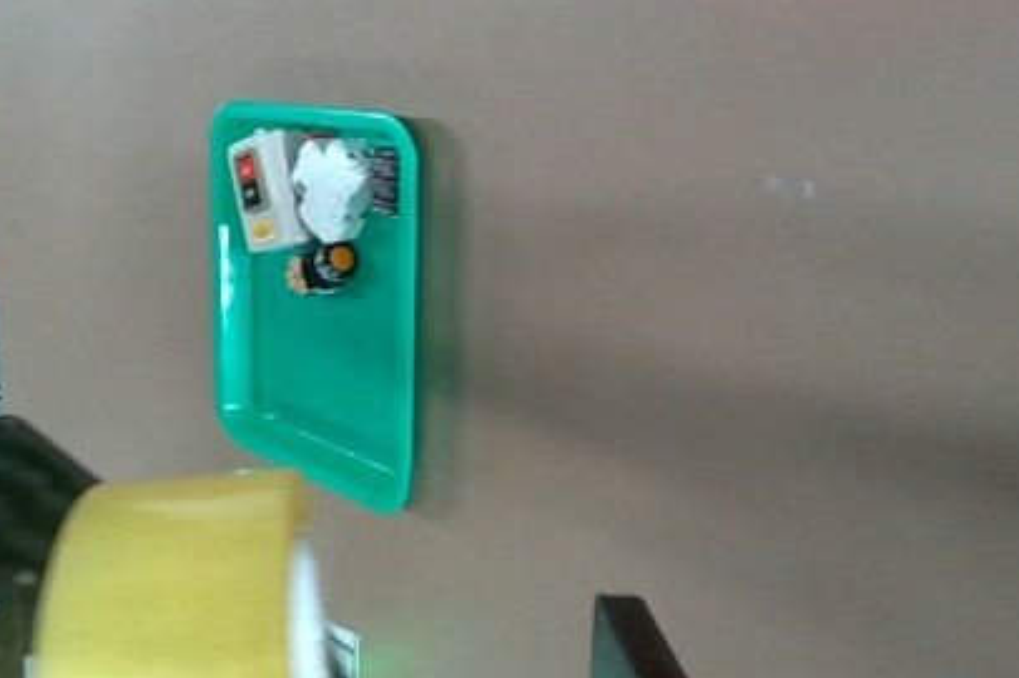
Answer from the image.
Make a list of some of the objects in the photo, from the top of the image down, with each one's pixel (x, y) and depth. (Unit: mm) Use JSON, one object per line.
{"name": "white power switch", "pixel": [259, 166], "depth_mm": 830}
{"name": "crumpled white paper", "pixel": [332, 177], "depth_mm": 784}
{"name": "green tray", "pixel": [322, 387], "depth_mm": 885}

